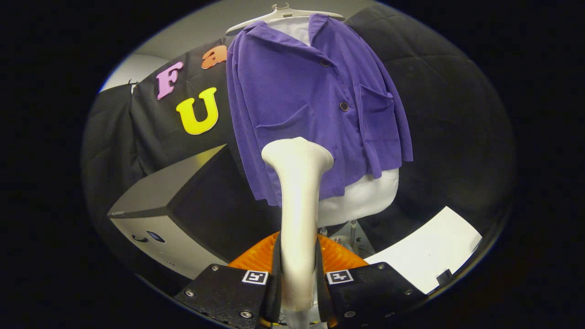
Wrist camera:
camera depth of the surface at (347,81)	264 mm
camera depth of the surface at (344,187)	317 mm
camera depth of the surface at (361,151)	311 mm
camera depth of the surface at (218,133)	850 mm
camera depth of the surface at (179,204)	162 mm
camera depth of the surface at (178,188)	179 mm
